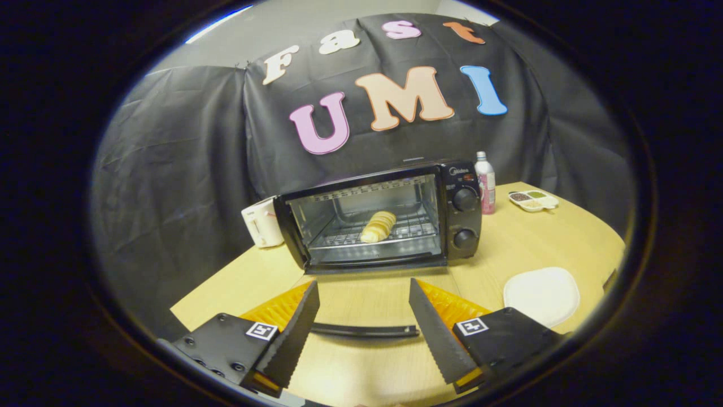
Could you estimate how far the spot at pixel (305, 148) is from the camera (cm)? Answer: 78.9 cm
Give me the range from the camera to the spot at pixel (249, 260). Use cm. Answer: 49.8 cm
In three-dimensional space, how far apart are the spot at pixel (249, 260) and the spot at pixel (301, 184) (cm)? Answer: 50.0 cm
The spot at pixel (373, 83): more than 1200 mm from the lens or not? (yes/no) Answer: no
